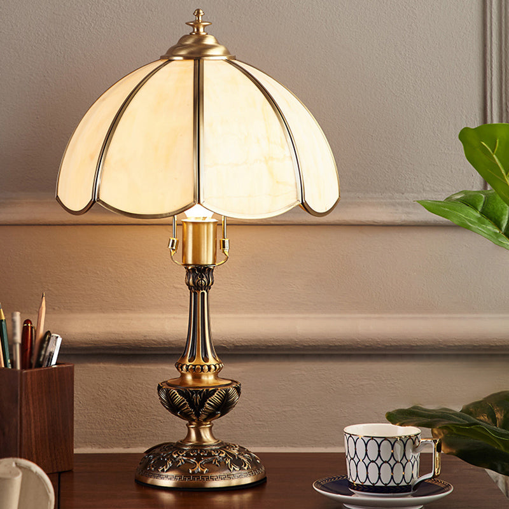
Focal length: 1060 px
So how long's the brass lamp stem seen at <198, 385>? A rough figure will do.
12 inches
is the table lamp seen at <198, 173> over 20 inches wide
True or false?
False
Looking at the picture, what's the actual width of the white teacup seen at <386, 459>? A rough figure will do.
3 inches
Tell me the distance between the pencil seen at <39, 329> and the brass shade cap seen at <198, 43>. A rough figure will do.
14 inches
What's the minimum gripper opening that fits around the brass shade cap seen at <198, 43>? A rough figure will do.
3 inches
